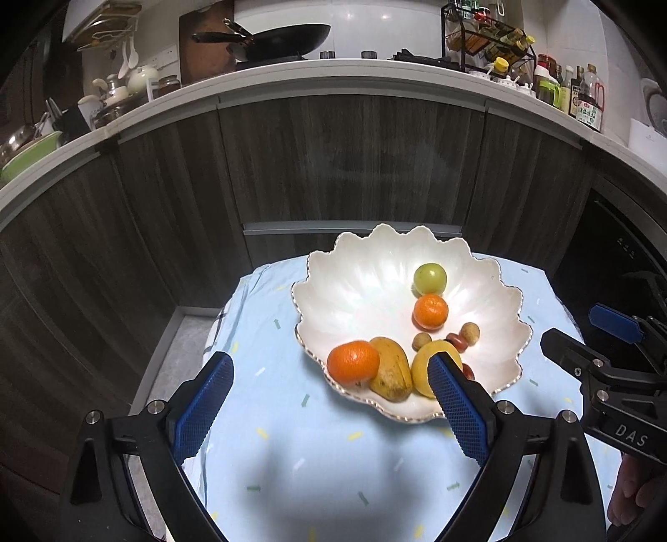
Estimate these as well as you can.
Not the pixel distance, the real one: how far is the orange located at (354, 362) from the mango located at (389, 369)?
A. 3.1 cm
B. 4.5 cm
B

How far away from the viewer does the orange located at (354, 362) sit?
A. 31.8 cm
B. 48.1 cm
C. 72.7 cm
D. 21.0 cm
D

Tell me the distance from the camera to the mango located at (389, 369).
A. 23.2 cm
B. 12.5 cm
A

